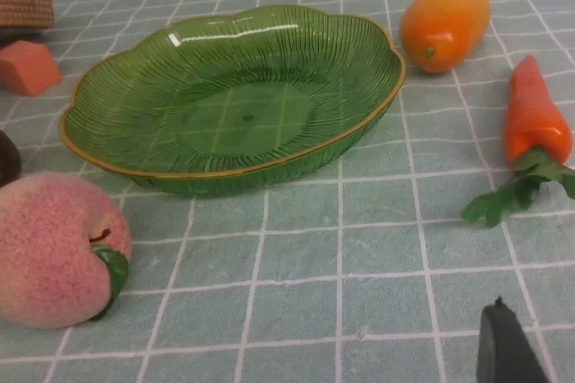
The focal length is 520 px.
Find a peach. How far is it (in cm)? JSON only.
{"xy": [41, 249], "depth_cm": 23.6}
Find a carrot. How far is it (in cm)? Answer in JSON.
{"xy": [533, 115], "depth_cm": 31.5}
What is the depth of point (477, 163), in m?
0.34
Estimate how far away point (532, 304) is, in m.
0.26
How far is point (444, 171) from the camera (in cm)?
34.1
